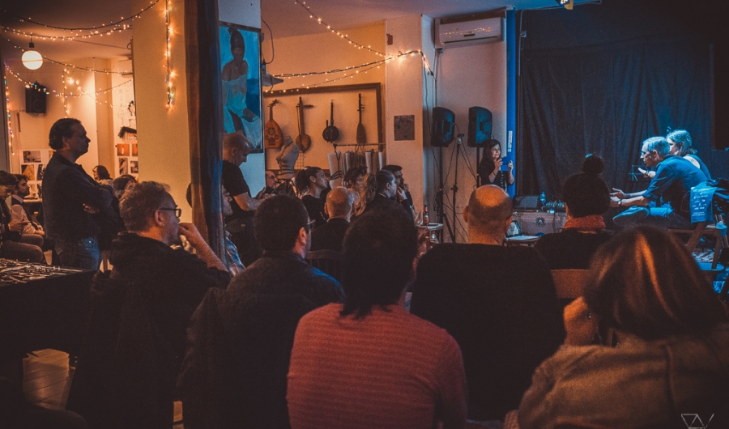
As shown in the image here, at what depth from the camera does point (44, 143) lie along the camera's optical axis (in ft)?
36.9

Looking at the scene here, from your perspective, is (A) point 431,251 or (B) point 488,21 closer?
(A) point 431,251

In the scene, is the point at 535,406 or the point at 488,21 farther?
the point at 488,21

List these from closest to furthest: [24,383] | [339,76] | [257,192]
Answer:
[24,383] < [257,192] < [339,76]

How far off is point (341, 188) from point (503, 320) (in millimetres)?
1996

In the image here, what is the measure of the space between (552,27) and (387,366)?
24.1 feet

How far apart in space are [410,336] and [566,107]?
7.03m

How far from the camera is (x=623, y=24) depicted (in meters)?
7.31

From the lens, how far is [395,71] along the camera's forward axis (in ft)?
26.6

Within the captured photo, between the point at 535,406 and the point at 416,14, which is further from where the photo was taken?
the point at 416,14

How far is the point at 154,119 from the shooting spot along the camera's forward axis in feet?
15.7

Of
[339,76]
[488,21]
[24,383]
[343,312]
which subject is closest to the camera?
[343,312]

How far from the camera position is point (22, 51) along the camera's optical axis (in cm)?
962

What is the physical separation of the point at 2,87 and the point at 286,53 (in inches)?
163

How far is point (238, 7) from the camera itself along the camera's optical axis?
5402 mm

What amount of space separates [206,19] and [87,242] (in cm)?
167

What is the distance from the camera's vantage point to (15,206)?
21.6 ft

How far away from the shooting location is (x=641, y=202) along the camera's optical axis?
19.2 ft

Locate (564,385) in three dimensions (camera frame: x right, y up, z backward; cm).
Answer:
(38, -33, -113)

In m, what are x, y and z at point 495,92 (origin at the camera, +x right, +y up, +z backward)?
(1.75, 1.63, -7.89)

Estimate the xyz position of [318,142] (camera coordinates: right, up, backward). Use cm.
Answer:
(-71, 113, -923)

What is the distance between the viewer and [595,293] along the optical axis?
1.21m

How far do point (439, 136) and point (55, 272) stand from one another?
544cm
